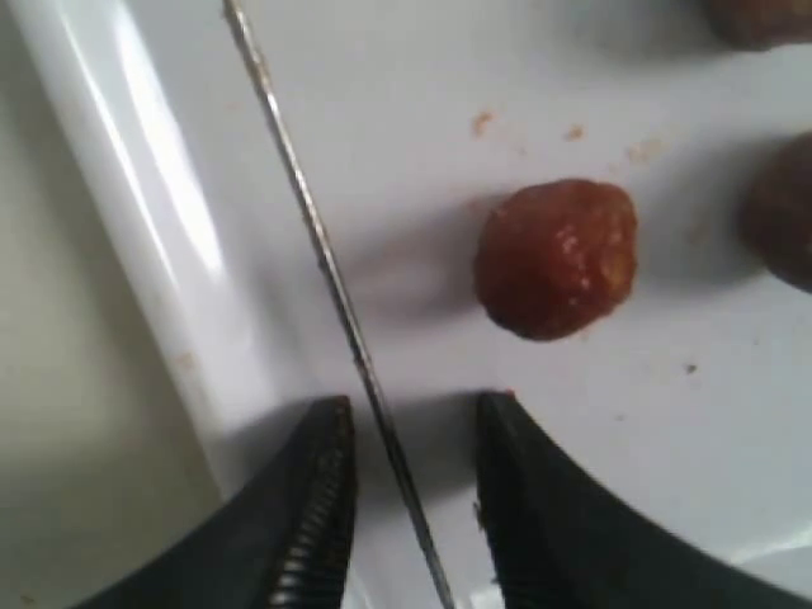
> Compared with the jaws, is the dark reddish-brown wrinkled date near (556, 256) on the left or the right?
right
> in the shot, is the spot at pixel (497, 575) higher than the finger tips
no
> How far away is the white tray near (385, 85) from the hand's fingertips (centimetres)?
7
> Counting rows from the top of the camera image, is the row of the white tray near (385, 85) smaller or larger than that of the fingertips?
smaller
